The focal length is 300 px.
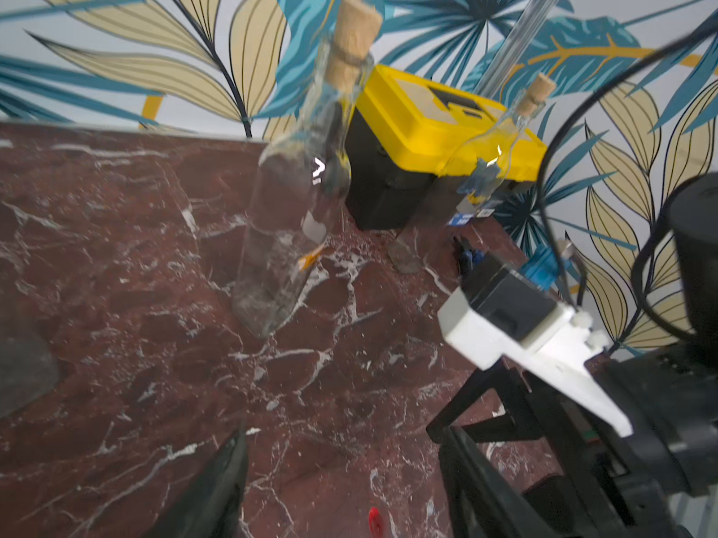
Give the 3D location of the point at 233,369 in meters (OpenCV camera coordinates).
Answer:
(-0.124, 0.092, 0.290)

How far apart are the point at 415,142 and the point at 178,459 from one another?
0.389 meters

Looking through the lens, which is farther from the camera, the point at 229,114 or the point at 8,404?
the point at 229,114

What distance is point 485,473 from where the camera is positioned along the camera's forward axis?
0.074 metres

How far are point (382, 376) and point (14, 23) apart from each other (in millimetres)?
548

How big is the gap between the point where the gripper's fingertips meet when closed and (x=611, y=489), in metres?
0.127

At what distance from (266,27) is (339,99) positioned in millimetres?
383

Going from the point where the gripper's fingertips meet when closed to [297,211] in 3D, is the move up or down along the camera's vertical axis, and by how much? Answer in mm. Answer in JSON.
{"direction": "up", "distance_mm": 87}

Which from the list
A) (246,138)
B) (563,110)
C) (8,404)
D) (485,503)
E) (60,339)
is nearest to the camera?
(485,503)

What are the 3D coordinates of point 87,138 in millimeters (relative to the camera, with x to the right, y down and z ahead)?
(-348, -157, 369)

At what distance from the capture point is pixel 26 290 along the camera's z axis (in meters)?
0.253

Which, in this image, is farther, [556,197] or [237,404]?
[556,197]

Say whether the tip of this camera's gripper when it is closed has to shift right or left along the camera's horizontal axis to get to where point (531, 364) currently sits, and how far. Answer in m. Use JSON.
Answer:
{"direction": "right", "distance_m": 0.086}

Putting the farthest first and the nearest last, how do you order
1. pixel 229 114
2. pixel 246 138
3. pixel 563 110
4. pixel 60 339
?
pixel 563 110 → pixel 246 138 → pixel 229 114 → pixel 60 339

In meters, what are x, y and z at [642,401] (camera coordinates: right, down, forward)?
(0.139, 0.061, 0.155)

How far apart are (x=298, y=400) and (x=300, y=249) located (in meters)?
0.156

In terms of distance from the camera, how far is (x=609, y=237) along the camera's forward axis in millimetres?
605

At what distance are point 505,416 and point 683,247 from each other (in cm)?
15.7

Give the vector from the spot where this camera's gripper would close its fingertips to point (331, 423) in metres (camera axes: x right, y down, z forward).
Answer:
(-0.024, 0.095, 0.208)

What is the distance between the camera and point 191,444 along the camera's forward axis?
0.799 ft

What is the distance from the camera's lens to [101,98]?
1.293ft

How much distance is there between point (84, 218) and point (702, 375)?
498 millimetres

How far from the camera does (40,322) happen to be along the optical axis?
9.65 inches

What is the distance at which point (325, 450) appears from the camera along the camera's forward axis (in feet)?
0.941

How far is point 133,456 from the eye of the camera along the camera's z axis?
22.4 cm

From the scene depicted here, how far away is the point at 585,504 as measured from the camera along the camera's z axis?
128 mm

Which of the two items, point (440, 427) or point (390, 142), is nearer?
point (440, 427)
